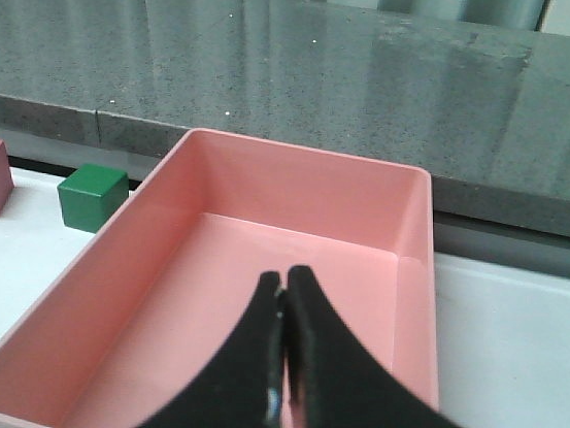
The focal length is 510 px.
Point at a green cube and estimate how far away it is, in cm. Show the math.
Pixel: (96, 190)
Edge pixels: (64, 223), (113, 169)
Apparent size = sqrt((113 - 64)**2 + (223 - 169)**2) = 73 px
Actual size ~ 7.2 cm
Depth = focal length * actual size / apparent size = 510 * 7.2 / 73 = 50.3 cm
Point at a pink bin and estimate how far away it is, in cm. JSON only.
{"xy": [126, 327], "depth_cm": 41.2}
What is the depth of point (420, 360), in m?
0.326
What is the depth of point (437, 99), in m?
0.660
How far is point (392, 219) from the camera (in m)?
0.506
